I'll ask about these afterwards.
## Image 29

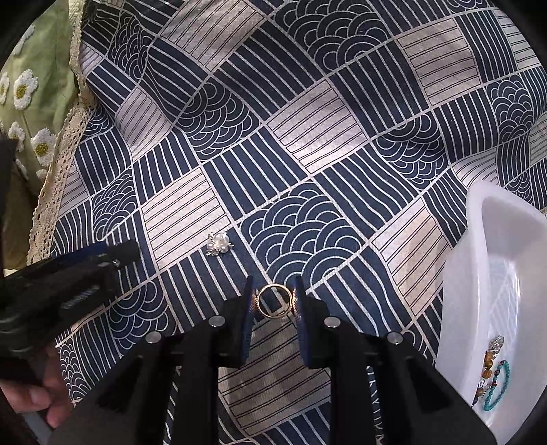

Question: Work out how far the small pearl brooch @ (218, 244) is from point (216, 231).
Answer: 1.3cm

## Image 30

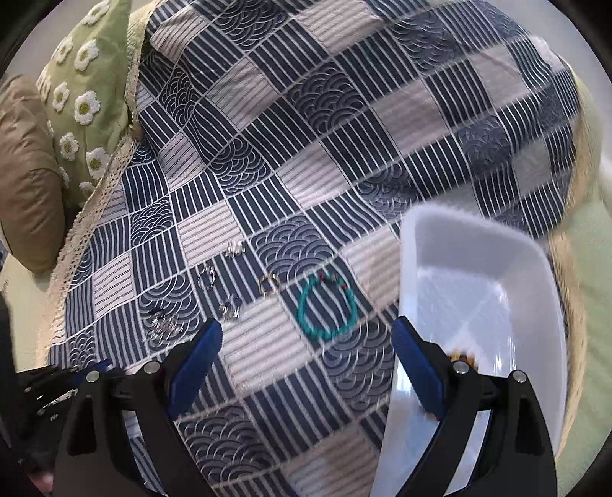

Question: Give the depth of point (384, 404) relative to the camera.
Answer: 16.9cm

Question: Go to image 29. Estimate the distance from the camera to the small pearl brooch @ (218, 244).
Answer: 15.5cm

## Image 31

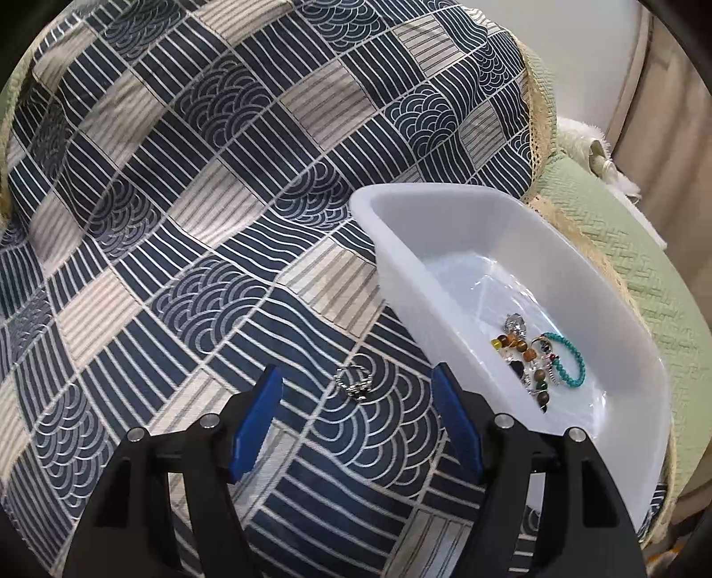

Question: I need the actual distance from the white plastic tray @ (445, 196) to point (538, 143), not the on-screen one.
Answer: 23.6cm

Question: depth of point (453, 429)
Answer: 8.5cm

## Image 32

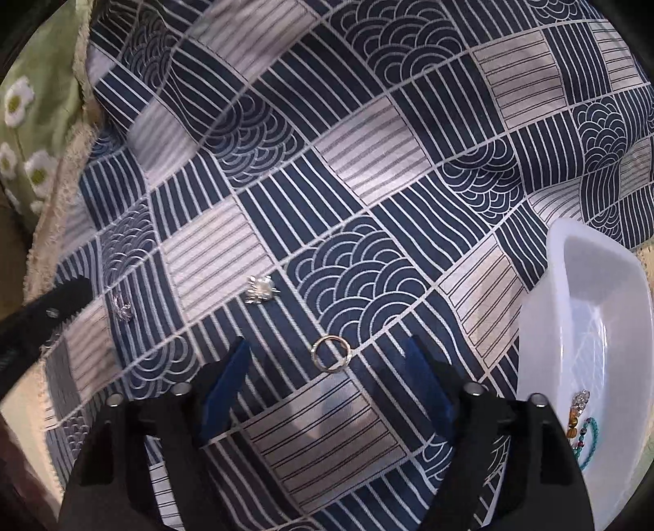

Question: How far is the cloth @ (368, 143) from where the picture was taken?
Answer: 18.1cm

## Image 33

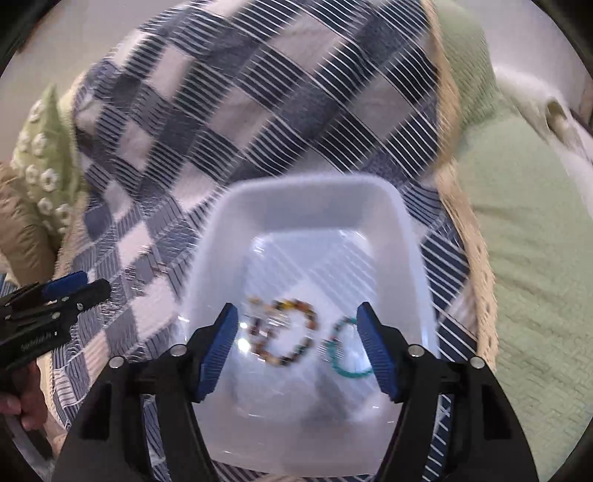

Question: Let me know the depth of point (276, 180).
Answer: 26.1cm

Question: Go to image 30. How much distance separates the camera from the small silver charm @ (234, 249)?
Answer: 25.4cm

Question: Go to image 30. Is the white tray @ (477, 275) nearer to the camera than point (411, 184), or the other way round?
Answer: The white tray @ (477, 275)

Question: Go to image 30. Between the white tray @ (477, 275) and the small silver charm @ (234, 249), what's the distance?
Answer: 29.4cm

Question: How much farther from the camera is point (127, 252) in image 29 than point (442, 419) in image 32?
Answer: 7.3cm

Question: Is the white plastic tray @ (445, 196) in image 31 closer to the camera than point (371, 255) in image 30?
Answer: Yep

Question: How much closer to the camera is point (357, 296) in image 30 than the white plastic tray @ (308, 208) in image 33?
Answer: 5.2cm

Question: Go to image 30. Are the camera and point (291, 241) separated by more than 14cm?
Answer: Yep

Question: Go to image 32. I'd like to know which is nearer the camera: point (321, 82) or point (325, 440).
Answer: Point (325, 440)

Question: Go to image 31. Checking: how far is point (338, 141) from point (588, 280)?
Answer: 27.7cm

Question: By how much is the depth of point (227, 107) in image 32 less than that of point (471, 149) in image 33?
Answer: 7.5cm

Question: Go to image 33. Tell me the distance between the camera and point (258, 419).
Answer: 18.0cm

